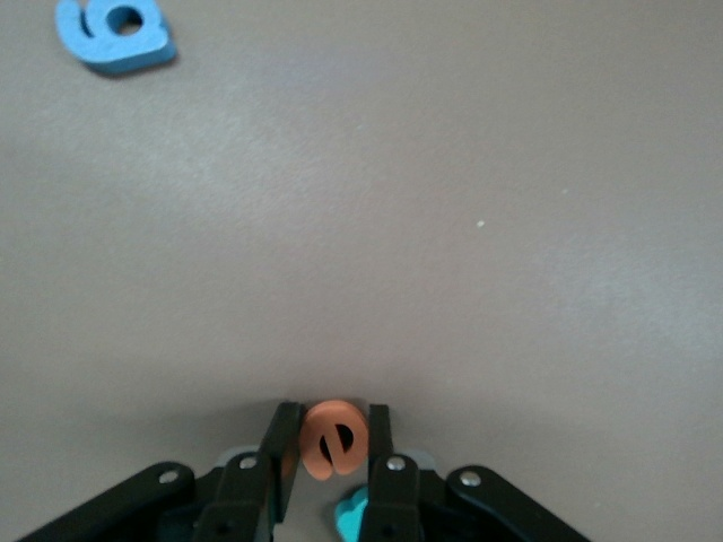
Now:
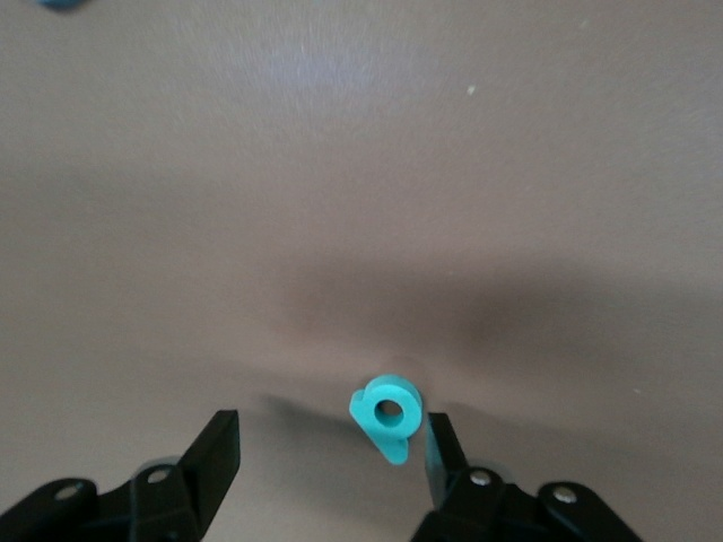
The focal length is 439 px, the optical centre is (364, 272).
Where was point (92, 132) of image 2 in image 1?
[101, 194]
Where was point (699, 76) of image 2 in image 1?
[639, 244]
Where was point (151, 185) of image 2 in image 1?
[158, 259]
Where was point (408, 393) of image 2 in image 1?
hidden
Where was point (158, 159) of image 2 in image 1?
[172, 234]
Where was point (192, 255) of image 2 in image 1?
[187, 338]
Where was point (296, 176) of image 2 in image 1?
[316, 273]
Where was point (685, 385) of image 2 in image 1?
[635, 499]
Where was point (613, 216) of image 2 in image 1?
[583, 343]
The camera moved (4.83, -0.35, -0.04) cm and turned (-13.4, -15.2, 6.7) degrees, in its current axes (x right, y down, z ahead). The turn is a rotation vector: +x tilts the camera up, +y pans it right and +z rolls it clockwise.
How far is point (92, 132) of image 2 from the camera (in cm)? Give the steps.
In image 1: (101, 194)
Lens distortion: small
Without the rotation = (101, 194) rotated by (13.4, 15.2, -6.7) degrees = (218, 121)
Disparity in x = 218 - 92 = 126 px
Pixels from centre = 218 - 364 = -146 px
Depth = (focal length * move right - pixels from centre * move ahead) / disparity = (439 * 4.83 - (-146) * (-0.04)) / 126 = (2120.37 - 5.84) / 126 = 2114.53 / 126 = 16.8 cm
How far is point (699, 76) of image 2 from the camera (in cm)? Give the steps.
In image 1: (639, 244)
Lens distortion: small
Without the rotation = (639, 244) rotated by (13.4, 15.2, -6.7) degrees = (851, 64)
Disparity in x = 851 - 699 = 152 px
Pixels from centre = 851 - 364 = 487 px
Depth = (focal length * move right - pixels from centre * move ahead) / disparity = (439 * 4.83 - 487 * (-0.04)) / 152 = (2120.37 - (-19.48)) / 152 = 2139.85 / 152 = 14.1 cm
